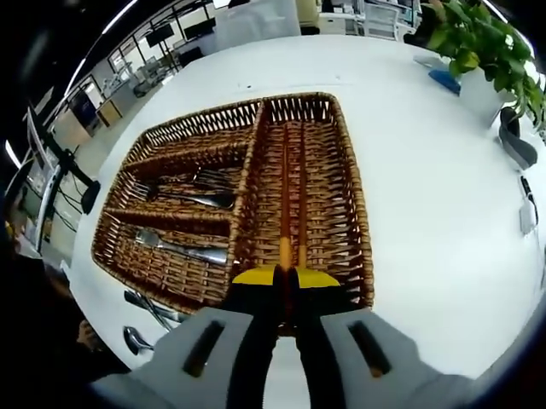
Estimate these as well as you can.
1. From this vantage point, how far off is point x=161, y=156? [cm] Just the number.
20.4
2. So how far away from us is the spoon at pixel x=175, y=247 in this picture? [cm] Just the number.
17.8
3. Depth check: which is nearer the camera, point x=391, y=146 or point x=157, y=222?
point x=157, y=222
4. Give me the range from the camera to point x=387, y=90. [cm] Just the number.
28.7
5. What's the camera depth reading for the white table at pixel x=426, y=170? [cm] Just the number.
18.5
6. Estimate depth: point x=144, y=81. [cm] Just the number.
312.7
